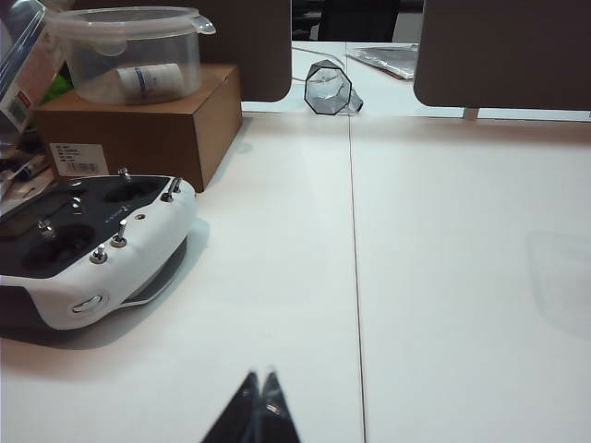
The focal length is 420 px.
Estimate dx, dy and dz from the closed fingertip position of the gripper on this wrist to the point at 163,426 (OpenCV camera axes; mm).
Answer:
(-60, 31, 21)

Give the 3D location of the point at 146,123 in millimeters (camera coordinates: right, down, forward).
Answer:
(-159, -102, 428)

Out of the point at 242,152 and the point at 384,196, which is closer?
the point at 384,196

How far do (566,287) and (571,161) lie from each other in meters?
0.28

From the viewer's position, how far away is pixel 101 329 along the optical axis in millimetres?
301

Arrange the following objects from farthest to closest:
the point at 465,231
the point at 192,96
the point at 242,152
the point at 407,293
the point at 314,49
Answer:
the point at 314,49
the point at 242,152
the point at 192,96
the point at 465,231
the point at 407,293

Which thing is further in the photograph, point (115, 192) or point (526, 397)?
point (115, 192)

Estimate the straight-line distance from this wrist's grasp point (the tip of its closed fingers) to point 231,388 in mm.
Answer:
53

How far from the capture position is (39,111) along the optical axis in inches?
16.81

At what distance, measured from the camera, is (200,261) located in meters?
0.37

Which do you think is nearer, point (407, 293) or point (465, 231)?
point (407, 293)

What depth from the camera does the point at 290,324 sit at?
0.31m

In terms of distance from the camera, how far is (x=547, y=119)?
68.5cm

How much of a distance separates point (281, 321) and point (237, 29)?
0.46 meters

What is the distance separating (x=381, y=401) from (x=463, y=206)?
0.874 ft

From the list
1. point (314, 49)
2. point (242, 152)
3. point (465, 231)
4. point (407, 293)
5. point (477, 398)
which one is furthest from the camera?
point (314, 49)

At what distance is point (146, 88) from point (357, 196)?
252 mm

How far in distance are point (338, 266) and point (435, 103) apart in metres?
0.42

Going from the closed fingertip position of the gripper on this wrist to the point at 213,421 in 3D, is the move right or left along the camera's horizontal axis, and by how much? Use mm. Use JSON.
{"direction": "left", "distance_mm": 32}

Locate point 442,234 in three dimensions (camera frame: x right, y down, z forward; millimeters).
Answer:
(137, 11, 408)

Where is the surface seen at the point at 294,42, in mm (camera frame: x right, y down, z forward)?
(-22, -505, 1173)

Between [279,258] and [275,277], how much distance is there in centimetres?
2.5

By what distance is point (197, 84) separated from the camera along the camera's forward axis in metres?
0.49

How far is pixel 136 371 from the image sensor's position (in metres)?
0.27

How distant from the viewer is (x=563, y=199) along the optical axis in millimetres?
466

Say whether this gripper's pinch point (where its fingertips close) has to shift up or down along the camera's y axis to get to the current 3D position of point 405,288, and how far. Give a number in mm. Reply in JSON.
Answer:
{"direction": "up", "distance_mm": 32}

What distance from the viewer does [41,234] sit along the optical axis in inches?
11.96
